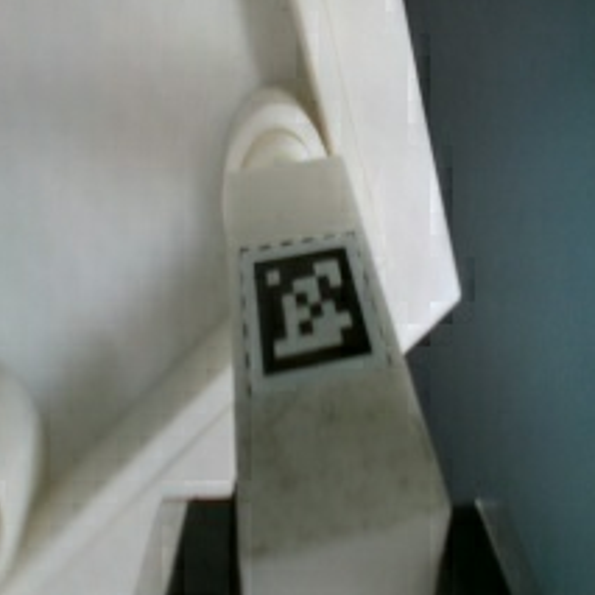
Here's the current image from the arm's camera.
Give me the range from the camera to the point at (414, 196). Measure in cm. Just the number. 13.7
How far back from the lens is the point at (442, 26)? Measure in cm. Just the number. 15.8
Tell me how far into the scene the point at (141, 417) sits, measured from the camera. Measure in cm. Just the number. 15.5
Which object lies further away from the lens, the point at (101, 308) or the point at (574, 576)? point at (574, 576)
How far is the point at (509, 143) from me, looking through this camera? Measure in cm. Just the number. 17.0
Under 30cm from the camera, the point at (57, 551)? Yep
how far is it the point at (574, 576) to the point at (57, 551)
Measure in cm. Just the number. 23.4
